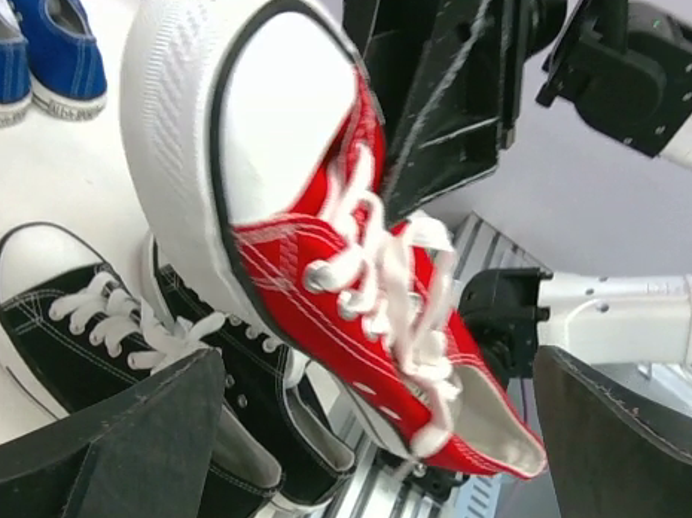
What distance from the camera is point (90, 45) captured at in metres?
0.494

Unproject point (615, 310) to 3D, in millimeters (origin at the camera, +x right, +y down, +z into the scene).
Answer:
(190, 36, 400)

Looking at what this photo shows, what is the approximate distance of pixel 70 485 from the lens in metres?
0.076

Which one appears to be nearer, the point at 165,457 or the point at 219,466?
the point at 165,457

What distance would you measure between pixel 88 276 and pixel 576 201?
22.22 inches

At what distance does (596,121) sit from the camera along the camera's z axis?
0.309m

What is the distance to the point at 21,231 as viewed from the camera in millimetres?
396

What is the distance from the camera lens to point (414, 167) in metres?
0.229

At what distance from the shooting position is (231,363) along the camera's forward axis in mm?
403

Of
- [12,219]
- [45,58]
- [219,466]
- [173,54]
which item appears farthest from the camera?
[45,58]

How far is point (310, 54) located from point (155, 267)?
0.324 meters

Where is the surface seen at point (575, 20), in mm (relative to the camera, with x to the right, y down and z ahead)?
(117, -122, 296)

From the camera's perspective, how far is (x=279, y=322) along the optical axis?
177 mm

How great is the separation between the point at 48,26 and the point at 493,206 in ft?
1.720

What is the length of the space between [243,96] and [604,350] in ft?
1.183

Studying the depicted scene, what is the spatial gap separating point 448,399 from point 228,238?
0.356 feet

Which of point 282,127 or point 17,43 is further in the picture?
point 17,43

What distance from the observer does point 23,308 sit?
36.8cm

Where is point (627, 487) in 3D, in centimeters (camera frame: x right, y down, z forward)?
(4.4, 3.6, 8.7)

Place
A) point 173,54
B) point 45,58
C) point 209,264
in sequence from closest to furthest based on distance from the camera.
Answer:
1. point 173,54
2. point 209,264
3. point 45,58

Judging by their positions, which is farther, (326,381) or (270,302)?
(326,381)

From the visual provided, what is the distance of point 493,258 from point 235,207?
0.623 metres

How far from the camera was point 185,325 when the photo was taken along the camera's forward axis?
1.212ft
